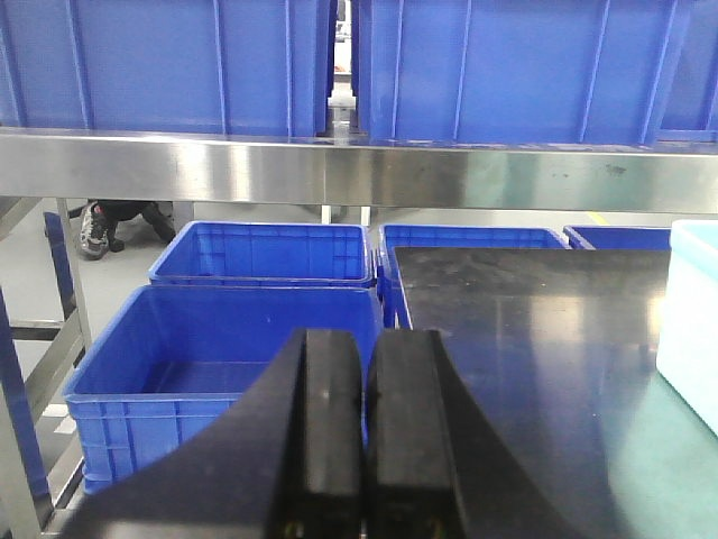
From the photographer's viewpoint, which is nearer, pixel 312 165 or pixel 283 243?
pixel 312 165

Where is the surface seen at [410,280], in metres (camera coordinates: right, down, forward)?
(0.063, 0.035, 0.545)

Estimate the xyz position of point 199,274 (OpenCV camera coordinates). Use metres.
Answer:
(-0.324, 0.066, 1.224)

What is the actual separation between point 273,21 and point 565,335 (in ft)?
1.25

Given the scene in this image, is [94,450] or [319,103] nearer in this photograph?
[319,103]

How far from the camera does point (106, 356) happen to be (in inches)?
31.98

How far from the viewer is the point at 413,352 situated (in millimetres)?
106

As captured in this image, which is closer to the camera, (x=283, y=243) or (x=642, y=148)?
(x=642, y=148)

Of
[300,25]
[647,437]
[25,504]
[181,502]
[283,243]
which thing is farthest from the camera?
[283,243]

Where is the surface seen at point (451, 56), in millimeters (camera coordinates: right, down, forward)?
(106, -189, 558)

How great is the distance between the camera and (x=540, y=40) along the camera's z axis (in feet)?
1.83

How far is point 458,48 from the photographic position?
0.56 m

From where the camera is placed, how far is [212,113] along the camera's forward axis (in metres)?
0.56

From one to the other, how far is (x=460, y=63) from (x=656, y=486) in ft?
1.35

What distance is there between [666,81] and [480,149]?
0.23 metres

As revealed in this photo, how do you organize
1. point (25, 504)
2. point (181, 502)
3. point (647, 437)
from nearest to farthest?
point (181, 502), point (647, 437), point (25, 504)

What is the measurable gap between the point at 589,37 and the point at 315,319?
25.25 inches

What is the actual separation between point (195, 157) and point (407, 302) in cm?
24.0

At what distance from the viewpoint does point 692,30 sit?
1.953 feet

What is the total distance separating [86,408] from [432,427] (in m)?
0.73

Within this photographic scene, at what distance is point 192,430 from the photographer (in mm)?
743

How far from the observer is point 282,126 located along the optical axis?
0.56m

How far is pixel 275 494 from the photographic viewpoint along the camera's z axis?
64 millimetres
